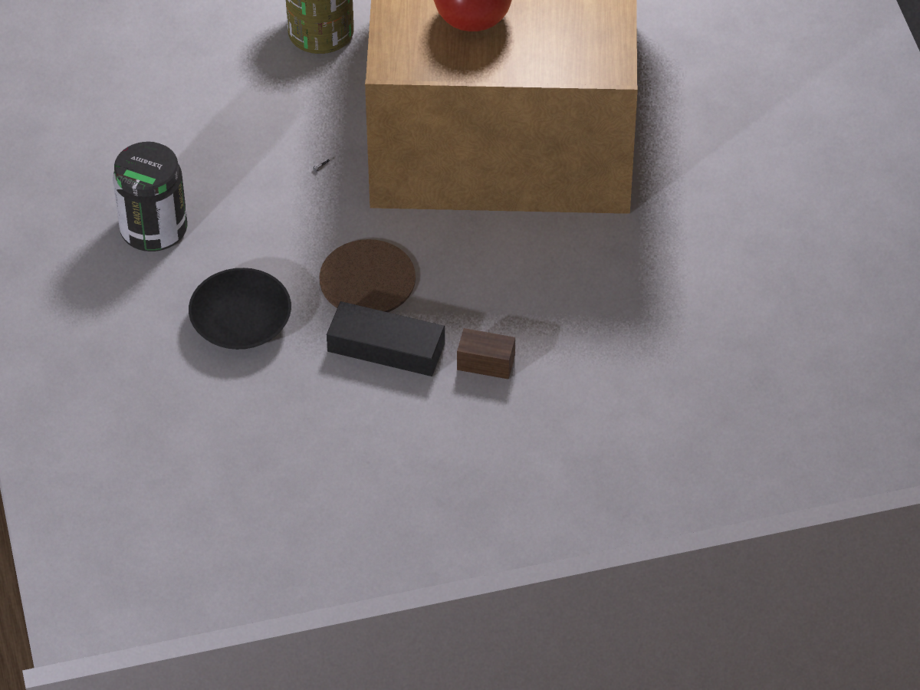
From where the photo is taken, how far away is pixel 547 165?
336.3cm

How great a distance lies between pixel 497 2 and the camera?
10.719 feet

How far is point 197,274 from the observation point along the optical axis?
11.058 feet

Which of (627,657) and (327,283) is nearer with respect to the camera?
(627,657)

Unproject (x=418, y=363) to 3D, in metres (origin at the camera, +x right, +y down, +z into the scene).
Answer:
(-0.043, 0.019, 3.273)

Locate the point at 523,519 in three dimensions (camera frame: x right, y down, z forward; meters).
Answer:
(0.064, 0.176, 3.175)

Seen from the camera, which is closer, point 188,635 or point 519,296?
point 188,635

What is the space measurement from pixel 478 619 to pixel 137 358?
0.525 meters

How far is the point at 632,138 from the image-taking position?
3.324m

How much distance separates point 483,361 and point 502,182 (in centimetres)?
22.6

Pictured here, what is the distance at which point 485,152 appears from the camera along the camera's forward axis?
3349 mm

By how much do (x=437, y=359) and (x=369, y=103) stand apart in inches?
10.91

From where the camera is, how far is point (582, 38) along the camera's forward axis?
330.9 centimetres

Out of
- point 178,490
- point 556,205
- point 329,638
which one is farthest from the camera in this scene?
point 556,205

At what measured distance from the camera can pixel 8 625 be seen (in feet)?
13.092

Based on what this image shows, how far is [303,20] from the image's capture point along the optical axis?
3.521m

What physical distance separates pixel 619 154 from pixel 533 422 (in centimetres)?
31.2

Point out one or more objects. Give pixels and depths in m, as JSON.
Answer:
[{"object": "bowl", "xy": [239, 308], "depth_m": 3.337}, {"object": "jar", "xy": [149, 196], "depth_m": 3.319}]
